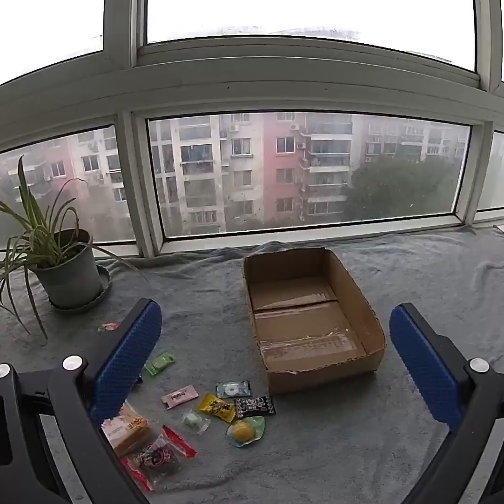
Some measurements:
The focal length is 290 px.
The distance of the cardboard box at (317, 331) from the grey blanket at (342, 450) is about 206 mm.
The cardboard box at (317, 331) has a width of 187 mm.
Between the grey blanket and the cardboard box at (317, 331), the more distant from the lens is the cardboard box.
